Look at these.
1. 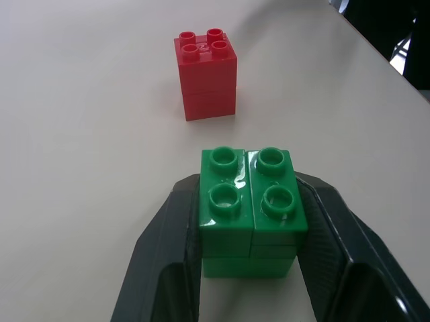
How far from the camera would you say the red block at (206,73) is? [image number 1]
about 148 mm
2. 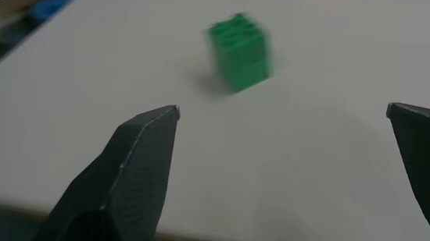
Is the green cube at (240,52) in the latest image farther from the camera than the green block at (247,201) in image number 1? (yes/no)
yes
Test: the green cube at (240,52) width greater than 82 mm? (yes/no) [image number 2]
no
